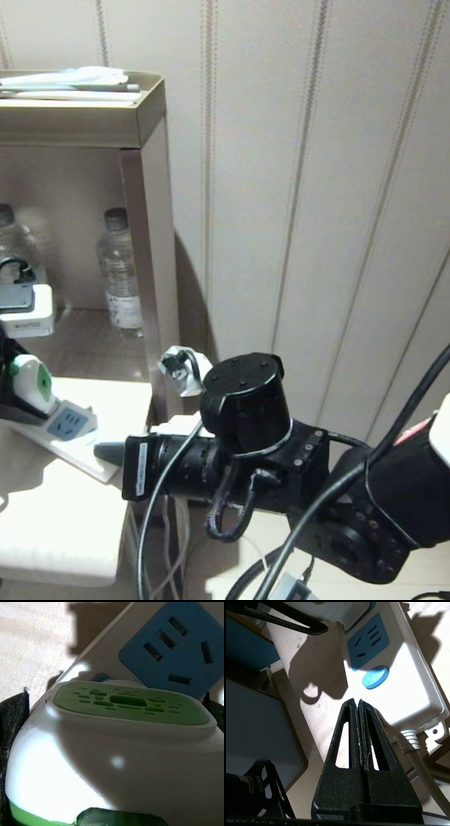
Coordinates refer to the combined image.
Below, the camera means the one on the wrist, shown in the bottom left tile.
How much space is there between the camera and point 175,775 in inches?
3.14

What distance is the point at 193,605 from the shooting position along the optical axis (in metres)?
0.140

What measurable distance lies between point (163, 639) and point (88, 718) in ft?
0.222

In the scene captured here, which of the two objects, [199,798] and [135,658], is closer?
[199,798]

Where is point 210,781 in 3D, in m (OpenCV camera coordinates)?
(0.020, 0.014, 0.082)

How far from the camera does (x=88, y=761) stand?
0.259 feet

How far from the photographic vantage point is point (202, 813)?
0.263 ft

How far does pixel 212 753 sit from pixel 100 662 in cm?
6.7

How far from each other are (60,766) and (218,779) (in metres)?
0.033

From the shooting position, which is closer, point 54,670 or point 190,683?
point 190,683

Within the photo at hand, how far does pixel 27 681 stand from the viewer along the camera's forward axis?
7.40 inches

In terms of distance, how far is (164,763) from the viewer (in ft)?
0.263

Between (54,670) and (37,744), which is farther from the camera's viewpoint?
(54,670)

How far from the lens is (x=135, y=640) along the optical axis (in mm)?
142

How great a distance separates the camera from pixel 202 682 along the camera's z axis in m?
0.142

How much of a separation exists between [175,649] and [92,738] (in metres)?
0.072

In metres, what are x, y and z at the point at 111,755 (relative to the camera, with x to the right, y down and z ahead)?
(0.000, 0.009, 0.080)

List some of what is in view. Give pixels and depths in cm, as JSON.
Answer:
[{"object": "free blue socket", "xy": [181, 647], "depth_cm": 14.2}]
